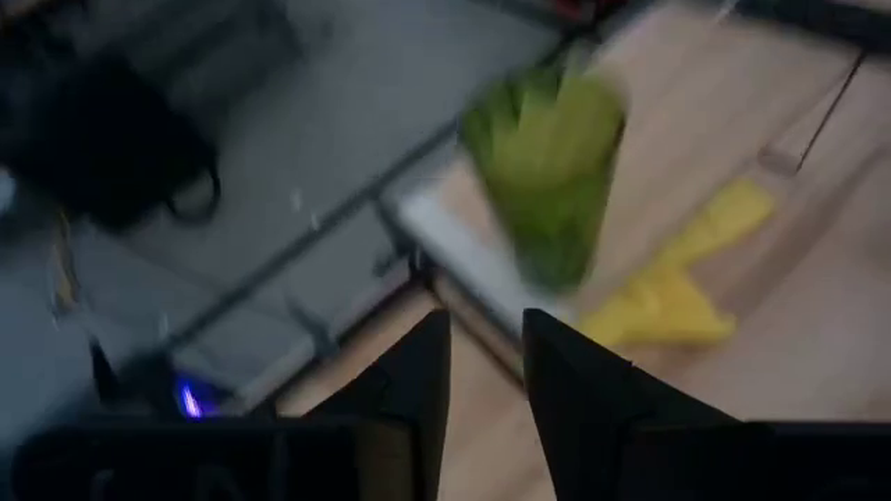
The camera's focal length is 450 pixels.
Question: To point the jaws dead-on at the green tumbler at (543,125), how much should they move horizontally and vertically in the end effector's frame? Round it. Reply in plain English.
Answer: You'd move 0.04 metres right and 0.04 metres up.

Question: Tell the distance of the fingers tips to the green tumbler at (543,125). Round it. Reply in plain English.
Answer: roughly 0.18 metres

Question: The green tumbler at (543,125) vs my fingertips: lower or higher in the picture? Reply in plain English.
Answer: The green tumbler at (543,125) is higher in the picture.

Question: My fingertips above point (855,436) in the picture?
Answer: Yes.

